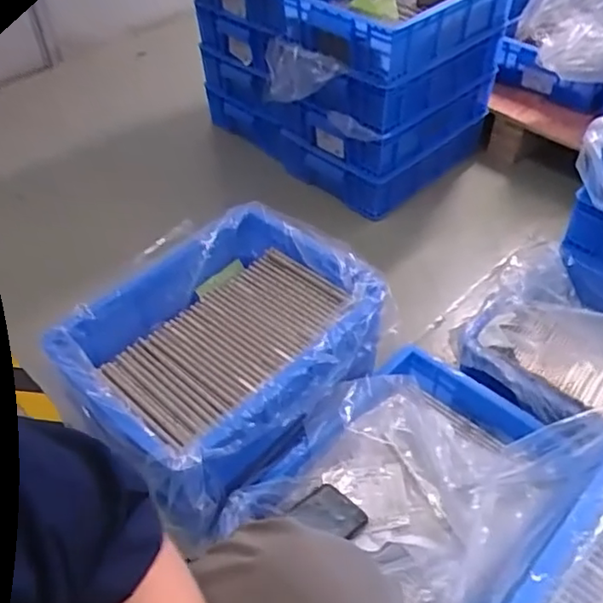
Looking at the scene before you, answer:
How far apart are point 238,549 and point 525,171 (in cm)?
127.9

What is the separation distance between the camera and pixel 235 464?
776 mm

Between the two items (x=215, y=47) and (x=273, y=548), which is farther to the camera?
(x=215, y=47)

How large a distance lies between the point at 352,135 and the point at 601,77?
0.585 meters

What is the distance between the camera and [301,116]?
1270 mm

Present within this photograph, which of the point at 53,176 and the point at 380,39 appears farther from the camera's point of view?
the point at 53,176

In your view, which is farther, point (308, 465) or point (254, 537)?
point (308, 465)

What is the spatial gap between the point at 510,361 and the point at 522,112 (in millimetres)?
776

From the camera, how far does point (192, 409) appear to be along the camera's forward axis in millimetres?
794

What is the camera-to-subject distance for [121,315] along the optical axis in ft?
2.982

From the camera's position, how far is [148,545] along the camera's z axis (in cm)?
36.1

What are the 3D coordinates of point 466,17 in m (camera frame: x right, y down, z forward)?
(0.317, -0.546, 1.184)

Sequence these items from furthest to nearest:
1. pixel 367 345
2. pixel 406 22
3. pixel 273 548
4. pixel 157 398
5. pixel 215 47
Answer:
1. pixel 215 47
2. pixel 406 22
3. pixel 367 345
4. pixel 157 398
5. pixel 273 548

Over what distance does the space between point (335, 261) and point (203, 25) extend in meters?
0.776

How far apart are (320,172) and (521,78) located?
606 mm

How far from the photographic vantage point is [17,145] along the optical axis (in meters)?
1.624

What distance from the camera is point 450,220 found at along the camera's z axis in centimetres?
137.4

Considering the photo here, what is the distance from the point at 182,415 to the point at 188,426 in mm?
21

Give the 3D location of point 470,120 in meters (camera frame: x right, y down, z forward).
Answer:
(0.382, -0.409, 1.392)

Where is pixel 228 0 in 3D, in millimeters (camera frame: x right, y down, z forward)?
(-149, -617, 1262)

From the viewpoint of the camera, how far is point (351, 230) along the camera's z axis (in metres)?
1.430

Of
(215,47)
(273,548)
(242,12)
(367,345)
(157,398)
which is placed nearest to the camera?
(273,548)

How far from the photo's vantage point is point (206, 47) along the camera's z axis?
142.7 cm
